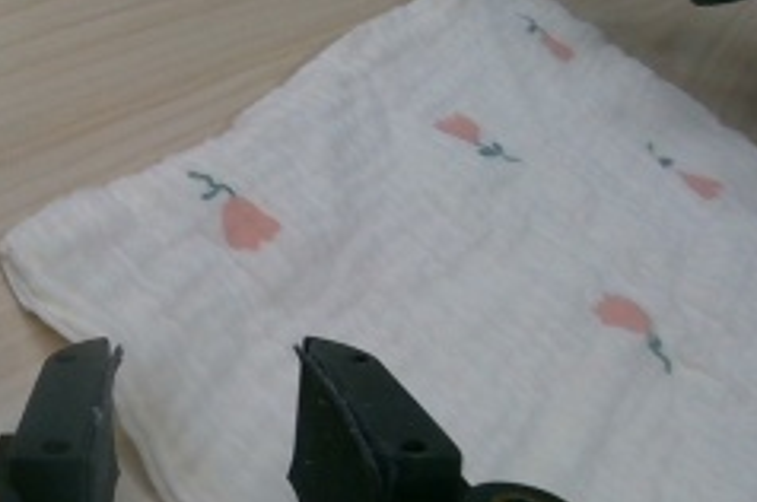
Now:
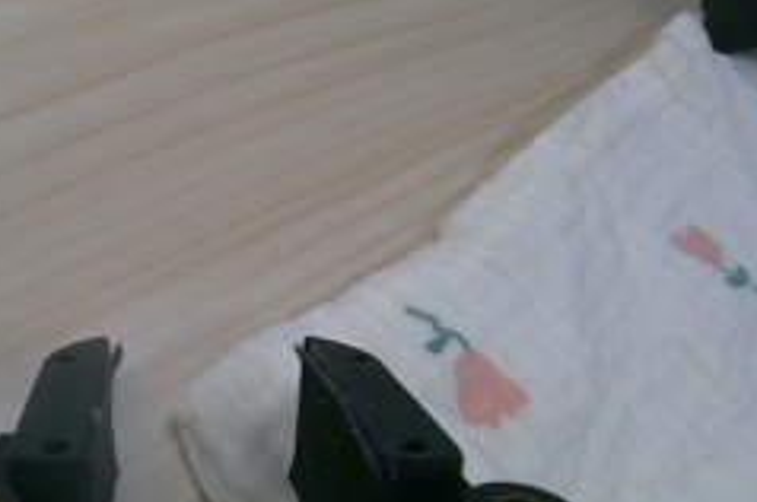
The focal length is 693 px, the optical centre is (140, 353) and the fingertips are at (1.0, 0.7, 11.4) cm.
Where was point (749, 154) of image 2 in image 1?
[516, 64]
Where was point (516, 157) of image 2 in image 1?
[302, 68]
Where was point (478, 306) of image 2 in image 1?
[247, 167]
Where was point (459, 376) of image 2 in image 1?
[226, 215]
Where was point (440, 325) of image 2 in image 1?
[214, 182]
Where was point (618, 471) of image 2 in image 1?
[364, 282]
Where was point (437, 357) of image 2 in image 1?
[207, 202]
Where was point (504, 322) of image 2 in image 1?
[267, 177]
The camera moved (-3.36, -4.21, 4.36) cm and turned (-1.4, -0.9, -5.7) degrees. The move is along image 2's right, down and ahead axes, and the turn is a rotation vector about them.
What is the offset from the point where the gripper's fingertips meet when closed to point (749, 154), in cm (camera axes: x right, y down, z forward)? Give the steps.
Same point in image 1: (516, 64)
Lens distortion: small
Corrected for the turn = (516, 64) rotated by (1.4, 0.9, 5.7) degrees = (562, 81)
Disparity in x = 562 - 749 = -187 px
Pixels from centre = 562 - 140 = 422 px
Depth = (focal length × move right - pixels from centre × move ahead) / disparity = (693 × (-3.36) - 422 × 4.36) / (-187) = (-2328.48 - 1839.92) / (-187) = -4168.4 / (-187) = 22.3 cm
Right of the camera ≈ 19.8 cm
Down from the camera ≈ -6.5 cm
Offset = (right, down, depth) - fingertips = (19.8, -6.5, 22.3) - (1.0, 0.7, 11.4) = (18.8, -7.2, 10.9) cm
Between the fingers? no
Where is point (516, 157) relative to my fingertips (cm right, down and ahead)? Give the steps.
Same point in image 1: (302, 68)
Lens distortion: small
Corrected for the turn = (302, 68) rotated by (1.4, 0.9, 5.7) degrees = (344, 65)
Disparity in x = 344 - 516 = -172 px
Pixels from centre = 344 - 140 = 204 px
Depth = (focal length × move right - pixels from centre × move ahead) / disparity = (693 × (-3.36) - 204 × 4.36) / (-172) = (-2328.48 - 889.44) / (-172) = -3217.92 / (-172) = 18.7 cm
Right of the camera ≈ 10.3 cm
Down from the camera ≈ -5.4 cm
Offset = (right, down, depth) - fingertips = (10.3, -5.4, 18.7) - (1.0, 0.7, 11.4) = (9.3, -6.1, 7.3) cm
Between the fingers? no
